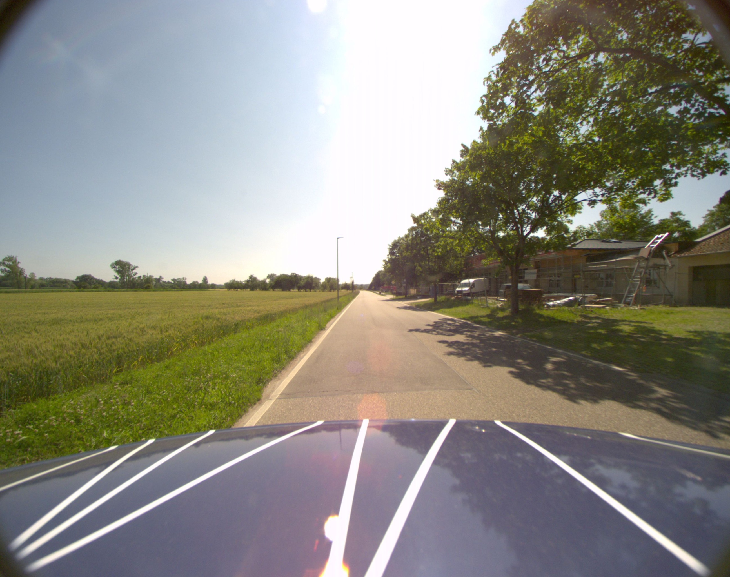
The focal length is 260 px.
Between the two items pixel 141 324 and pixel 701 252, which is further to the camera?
pixel 701 252

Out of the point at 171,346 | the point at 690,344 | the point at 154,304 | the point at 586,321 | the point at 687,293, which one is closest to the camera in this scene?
the point at 171,346

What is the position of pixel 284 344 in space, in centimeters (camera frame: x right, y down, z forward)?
(-217, 141, 673)

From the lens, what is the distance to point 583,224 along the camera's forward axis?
525 inches

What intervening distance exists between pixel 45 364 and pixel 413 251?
84.7 ft

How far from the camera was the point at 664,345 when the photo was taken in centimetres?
700

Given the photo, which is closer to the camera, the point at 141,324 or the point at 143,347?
the point at 143,347

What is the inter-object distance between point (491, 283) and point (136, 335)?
42436 millimetres

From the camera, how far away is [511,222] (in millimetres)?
11398

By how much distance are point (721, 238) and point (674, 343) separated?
16832 mm

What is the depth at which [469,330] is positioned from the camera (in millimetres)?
9913

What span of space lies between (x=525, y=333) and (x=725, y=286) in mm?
19721

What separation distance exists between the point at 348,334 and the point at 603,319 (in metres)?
10.9

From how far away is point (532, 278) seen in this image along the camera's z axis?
3080cm

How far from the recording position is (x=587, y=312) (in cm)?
1209

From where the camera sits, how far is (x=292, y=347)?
649 centimetres

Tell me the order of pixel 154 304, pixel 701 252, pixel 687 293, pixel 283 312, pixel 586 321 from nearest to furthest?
1. pixel 586 321
2. pixel 283 312
3. pixel 701 252
4. pixel 687 293
5. pixel 154 304

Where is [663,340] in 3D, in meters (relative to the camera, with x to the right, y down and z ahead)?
(8.60, 1.42, 7.43)

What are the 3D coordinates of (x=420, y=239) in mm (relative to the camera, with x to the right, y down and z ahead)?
(5169, -4907, 24299)

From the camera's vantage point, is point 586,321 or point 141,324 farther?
point 586,321

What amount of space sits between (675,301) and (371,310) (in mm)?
20530

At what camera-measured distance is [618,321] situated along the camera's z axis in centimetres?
1045

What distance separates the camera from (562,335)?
28.5ft
